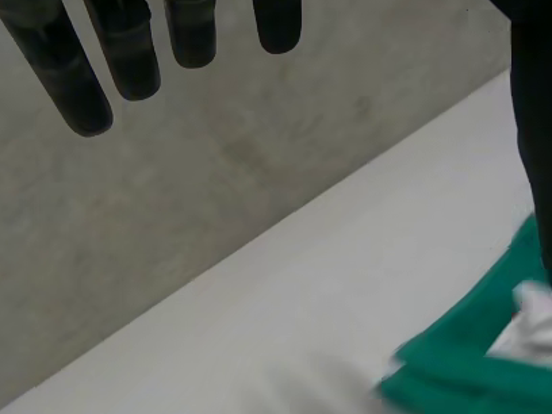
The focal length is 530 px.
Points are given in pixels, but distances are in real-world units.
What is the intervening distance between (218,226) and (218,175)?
2.58 inches

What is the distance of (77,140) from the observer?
24.71 inches

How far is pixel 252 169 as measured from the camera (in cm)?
69.7

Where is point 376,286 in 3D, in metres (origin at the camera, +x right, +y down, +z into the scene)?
(0.080, 0.063, 0.416)

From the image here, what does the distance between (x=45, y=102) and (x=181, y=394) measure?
37.7cm

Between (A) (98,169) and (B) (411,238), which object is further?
(A) (98,169)

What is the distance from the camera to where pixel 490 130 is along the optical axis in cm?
60.5

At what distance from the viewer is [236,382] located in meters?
0.392

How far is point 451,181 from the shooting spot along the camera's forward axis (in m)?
0.523

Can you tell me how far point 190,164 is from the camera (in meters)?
0.671

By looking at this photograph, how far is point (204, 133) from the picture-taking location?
0.674 metres

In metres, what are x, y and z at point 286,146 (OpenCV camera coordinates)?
(0.014, -0.078, 0.709)

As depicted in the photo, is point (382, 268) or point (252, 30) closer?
point (382, 268)

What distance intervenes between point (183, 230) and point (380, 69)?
0.348m

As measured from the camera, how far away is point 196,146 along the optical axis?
2.205ft

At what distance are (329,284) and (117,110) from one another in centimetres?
34.3

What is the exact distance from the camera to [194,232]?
2.225ft

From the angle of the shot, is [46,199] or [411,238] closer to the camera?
[411,238]

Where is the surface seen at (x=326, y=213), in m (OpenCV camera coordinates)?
(0.061, 0.008, 0.636)

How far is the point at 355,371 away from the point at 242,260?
33.2 cm

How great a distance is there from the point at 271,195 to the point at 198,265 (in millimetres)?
133
